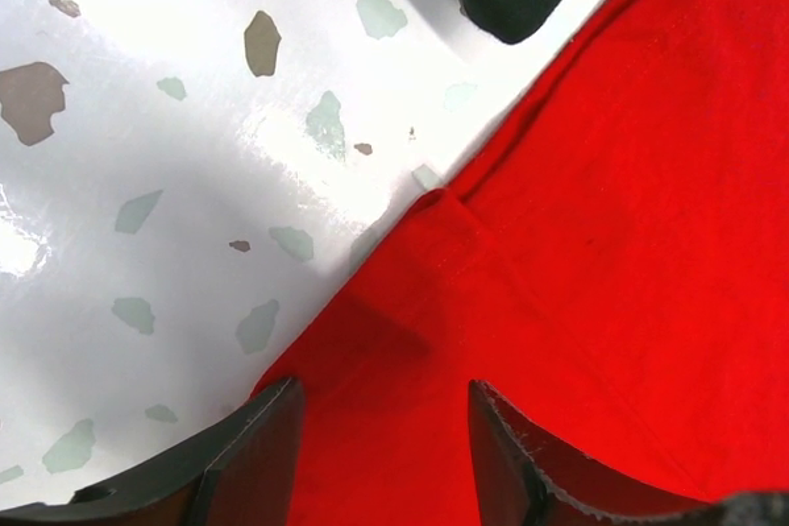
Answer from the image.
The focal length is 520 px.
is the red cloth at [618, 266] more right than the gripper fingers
Yes
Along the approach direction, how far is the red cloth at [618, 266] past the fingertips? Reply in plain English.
The approach-axis offset between the TCP and the red cloth at [618, 266] is 2.2 in.
